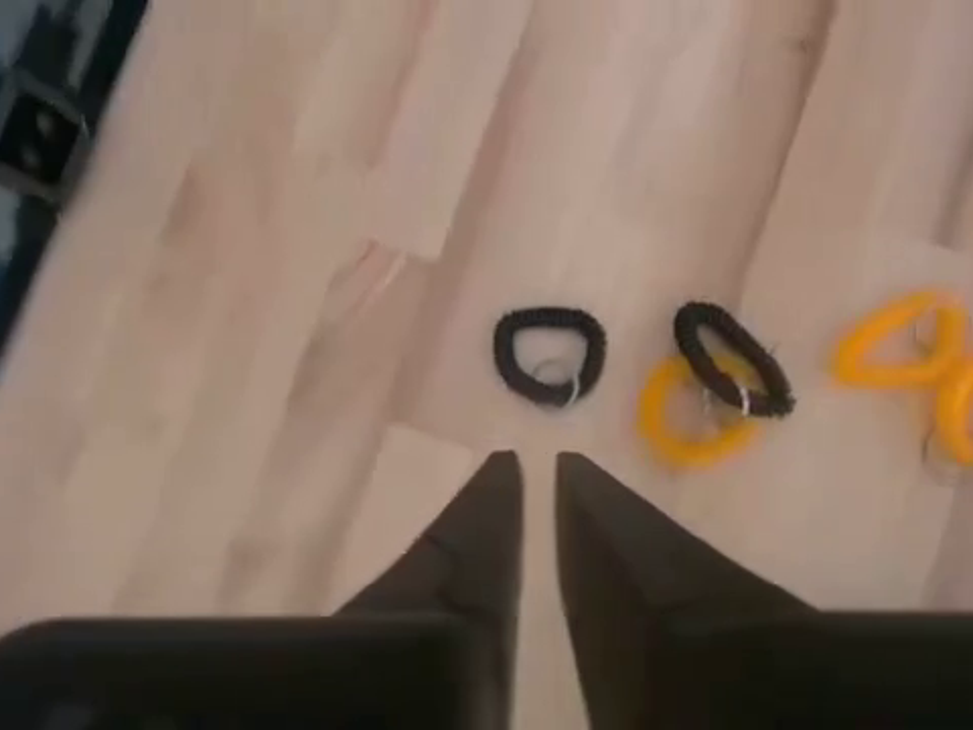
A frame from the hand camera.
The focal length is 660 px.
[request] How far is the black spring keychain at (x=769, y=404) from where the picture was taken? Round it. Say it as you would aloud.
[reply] twenty-eight centimetres
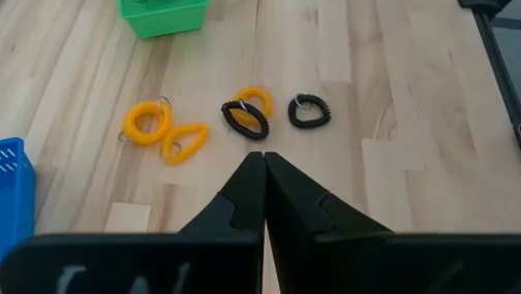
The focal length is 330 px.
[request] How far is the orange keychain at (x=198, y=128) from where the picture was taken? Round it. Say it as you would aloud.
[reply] thirty-nine centimetres
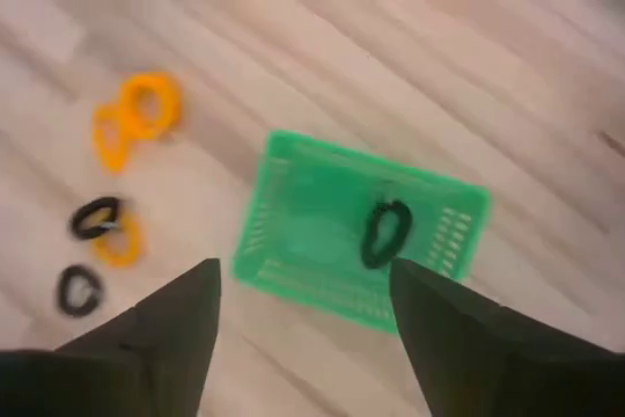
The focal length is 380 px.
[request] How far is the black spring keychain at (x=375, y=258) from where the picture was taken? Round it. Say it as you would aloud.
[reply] thirty centimetres
